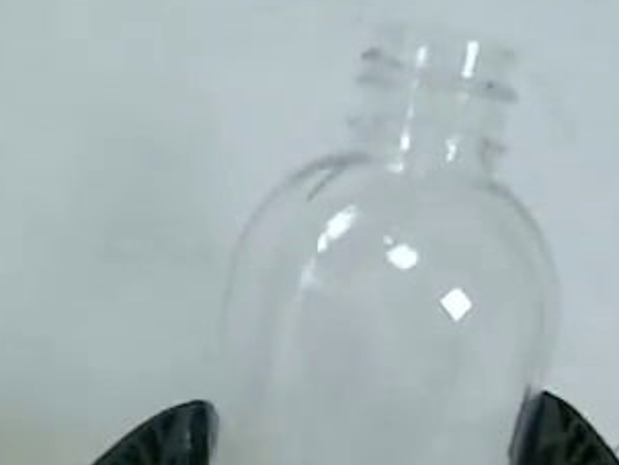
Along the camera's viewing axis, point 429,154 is 19.8 cm out.
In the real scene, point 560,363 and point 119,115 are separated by 10.7 cm, point to point.
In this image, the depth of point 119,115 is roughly 19.6 cm.
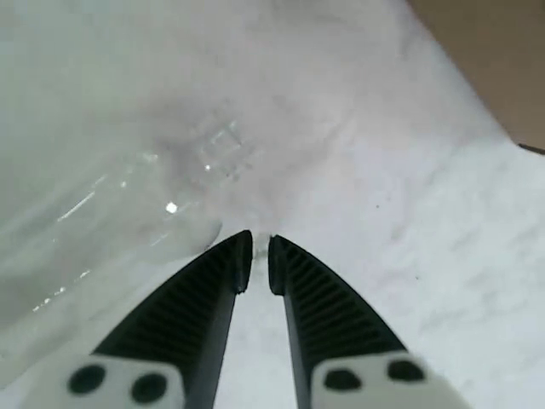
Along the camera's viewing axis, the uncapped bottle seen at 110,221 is 13.3 cm out.
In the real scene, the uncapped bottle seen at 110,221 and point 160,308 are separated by 5.2 cm, point to point.
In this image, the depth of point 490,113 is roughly 13.1 cm.
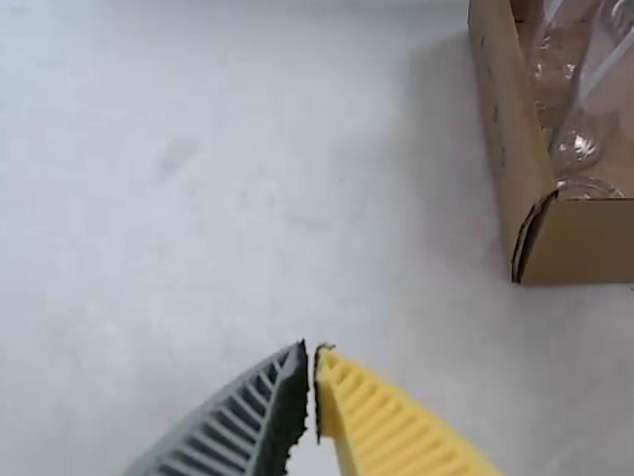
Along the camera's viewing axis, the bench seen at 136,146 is 26.9 cm out.
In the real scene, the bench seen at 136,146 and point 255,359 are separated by 12.8 cm, point to point.
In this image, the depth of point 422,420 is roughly 10.3 cm.
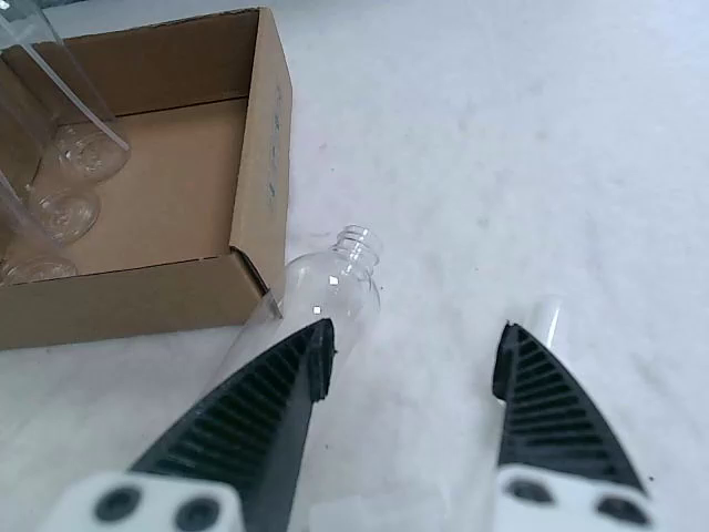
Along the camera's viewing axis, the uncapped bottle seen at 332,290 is 21.8 cm out.
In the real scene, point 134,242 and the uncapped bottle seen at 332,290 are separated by 10.4 cm, point to point.
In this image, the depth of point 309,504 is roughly 17.6 cm.
